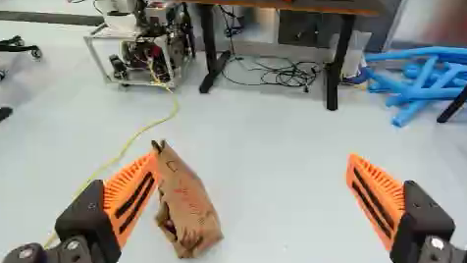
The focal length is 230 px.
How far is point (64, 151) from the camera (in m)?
1.242
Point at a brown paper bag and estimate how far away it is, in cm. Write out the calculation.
Position in the image: (186, 216)
Endpoints: (155, 152), (202, 250)
Size in pixels = sqrt((202 - 155)^2 + (250 - 152)^2) = 109 px
True size ≈ 38.1 cm
Distance = focal length * true size / size in pixels = 230 * 38.1 / 109 = 80.4 cm
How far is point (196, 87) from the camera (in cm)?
169.4
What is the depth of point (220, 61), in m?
1.946
